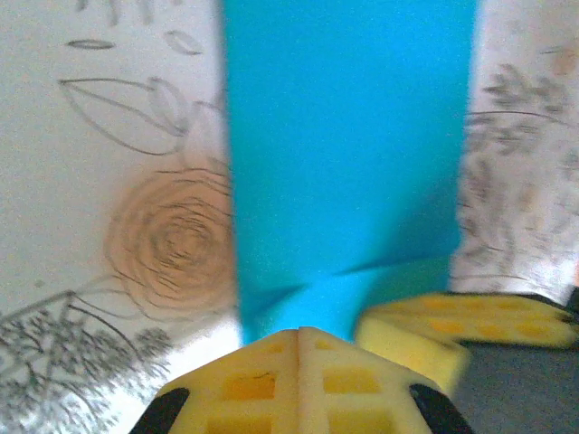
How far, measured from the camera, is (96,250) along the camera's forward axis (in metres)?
0.08

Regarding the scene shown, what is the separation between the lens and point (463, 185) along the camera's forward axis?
0.468 feet

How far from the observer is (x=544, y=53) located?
0.15 metres

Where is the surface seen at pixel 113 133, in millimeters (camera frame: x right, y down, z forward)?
(-39, -19, 77)

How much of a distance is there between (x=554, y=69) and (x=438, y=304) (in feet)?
0.39

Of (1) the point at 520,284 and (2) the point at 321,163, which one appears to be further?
(1) the point at 520,284

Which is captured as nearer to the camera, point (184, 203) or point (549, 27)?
point (184, 203)

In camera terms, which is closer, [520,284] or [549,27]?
[549,27]

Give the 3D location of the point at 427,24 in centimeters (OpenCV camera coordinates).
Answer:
(4.4, -6.3, 11.3)

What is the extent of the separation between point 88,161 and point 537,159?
0.19 metres

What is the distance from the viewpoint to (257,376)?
0.07 m

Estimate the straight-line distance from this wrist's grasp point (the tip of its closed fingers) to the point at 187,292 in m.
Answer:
0.03

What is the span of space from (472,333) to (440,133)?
0.228 ft

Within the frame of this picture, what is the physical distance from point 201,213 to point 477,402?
0.09 meters

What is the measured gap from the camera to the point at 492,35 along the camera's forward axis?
0.13 m

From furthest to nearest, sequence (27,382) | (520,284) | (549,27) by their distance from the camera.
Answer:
(520,284), (549,27), (27,382)

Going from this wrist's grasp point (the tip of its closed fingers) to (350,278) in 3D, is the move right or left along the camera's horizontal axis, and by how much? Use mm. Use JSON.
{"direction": "right", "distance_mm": 18}

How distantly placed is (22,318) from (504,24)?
0.18m

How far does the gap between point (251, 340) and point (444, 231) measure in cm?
8.8

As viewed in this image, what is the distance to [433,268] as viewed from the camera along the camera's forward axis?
0.14 meters

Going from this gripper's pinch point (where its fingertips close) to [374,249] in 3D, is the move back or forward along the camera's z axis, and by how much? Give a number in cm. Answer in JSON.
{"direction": "forward", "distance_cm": 3.1}

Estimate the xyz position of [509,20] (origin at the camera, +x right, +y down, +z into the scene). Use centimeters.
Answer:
(8.3, -7.5, 13.3)

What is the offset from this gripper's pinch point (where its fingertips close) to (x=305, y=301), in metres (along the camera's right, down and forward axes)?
(0.002, -0.007, 0.021)

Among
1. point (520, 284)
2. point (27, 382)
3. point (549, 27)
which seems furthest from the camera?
point (520, 284)

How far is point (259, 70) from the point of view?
90 mm

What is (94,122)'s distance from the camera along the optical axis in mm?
75

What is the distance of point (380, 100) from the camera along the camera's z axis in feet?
0.36
